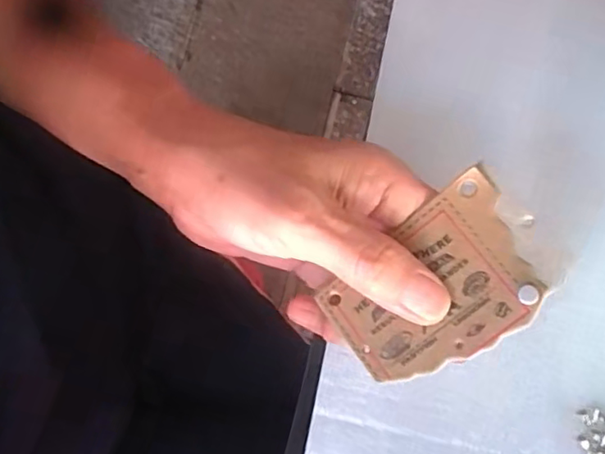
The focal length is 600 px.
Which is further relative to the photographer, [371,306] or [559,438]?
[559,438]

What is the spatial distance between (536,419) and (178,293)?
24.1 cm

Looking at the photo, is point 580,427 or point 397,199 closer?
point 397,199

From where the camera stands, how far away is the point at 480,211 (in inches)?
8.77

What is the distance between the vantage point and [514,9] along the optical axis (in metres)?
0.304

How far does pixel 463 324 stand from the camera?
217 millimetres

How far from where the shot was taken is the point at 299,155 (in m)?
0.223

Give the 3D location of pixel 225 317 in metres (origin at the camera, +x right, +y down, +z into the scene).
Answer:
(-0.056, 0.065, 0.429)

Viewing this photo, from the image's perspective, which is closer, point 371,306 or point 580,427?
point 371,306

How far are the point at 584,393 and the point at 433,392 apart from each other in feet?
0.214

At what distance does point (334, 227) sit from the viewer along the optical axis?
0.685 ft

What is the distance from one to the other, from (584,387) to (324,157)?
0.156 metres

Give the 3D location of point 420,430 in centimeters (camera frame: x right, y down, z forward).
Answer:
(5.2, 8.9, 26.2)

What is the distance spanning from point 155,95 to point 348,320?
0.401ft

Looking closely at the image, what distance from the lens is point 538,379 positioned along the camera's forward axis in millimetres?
265

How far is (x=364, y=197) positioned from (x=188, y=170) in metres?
0.067

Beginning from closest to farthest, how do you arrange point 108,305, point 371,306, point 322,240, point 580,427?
point 322,240 → point 371,306 → point 580,427 → point 108,305

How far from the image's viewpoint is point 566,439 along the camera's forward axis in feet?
0.843

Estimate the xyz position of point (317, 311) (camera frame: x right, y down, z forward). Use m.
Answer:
(0.006, 0.034, 0.239)

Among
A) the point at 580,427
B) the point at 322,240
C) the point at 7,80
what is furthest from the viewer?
the point at 7,80

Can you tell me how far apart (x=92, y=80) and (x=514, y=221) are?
7.19 inches

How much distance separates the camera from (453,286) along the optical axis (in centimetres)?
22.1

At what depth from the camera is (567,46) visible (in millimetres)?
297
